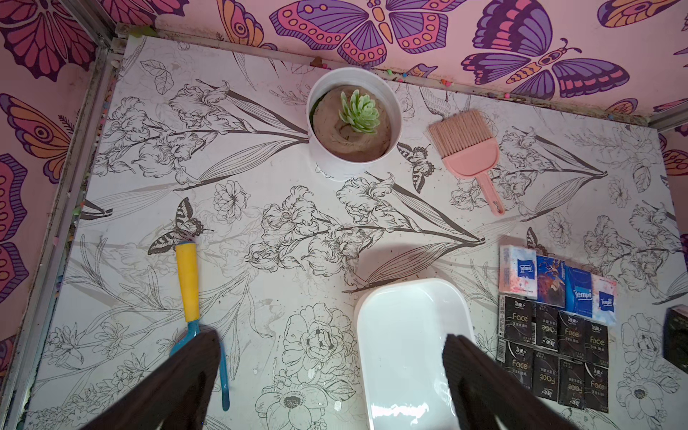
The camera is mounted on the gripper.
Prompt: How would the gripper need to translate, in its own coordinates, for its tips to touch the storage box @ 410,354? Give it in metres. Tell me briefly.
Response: About 0.117 meters right, 0.270 meters down and 0.179 meters forward.

